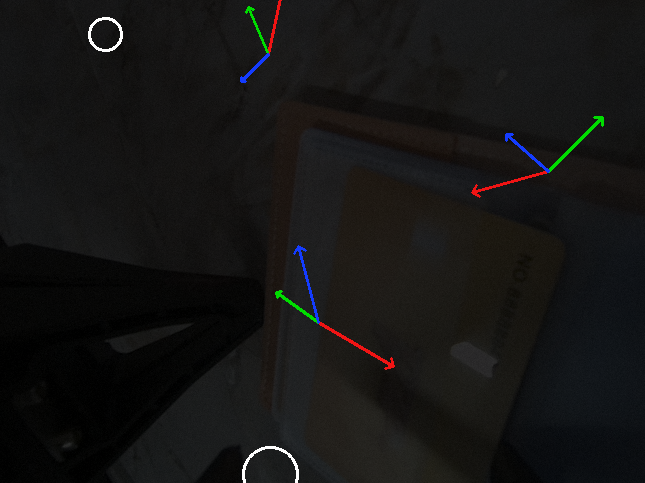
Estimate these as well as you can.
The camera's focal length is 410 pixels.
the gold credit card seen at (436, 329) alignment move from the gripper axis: right by 1.6 centimeters; up by 2.4 centimeters
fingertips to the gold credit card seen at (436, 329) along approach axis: 1.8 centimeters
